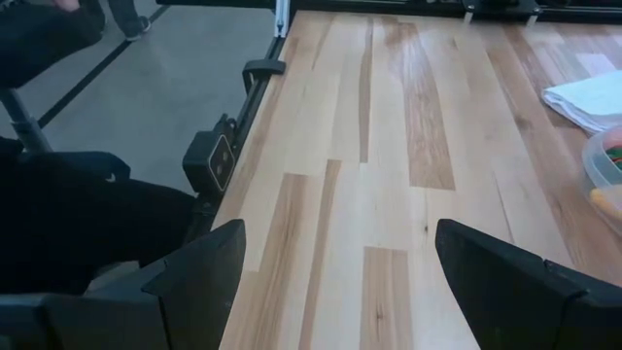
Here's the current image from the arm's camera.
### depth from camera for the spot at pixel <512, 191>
About 31.3 cm from the camera.

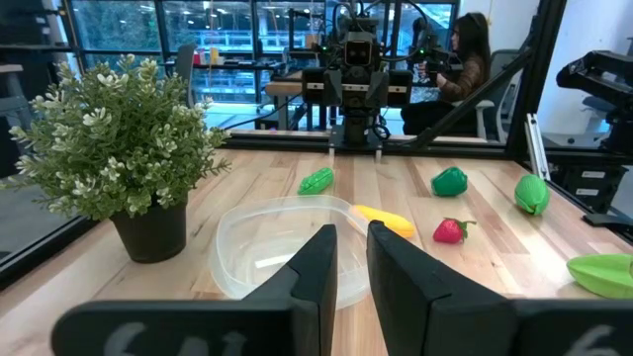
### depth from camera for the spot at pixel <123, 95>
About 28.5 cm from the camera.

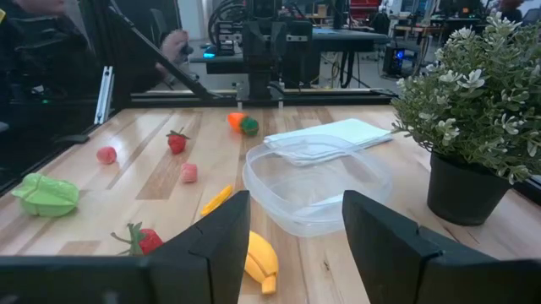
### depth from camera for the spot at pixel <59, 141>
About 51.9 cm from the camera.

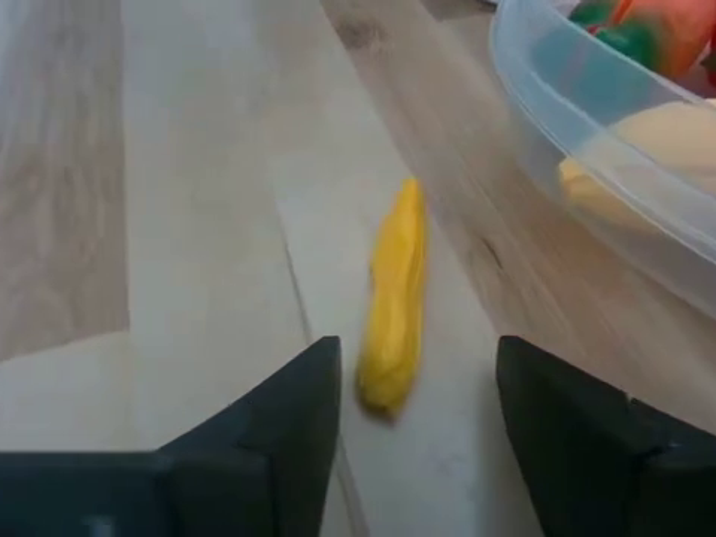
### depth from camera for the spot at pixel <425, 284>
About 12.6 cm from the camera.

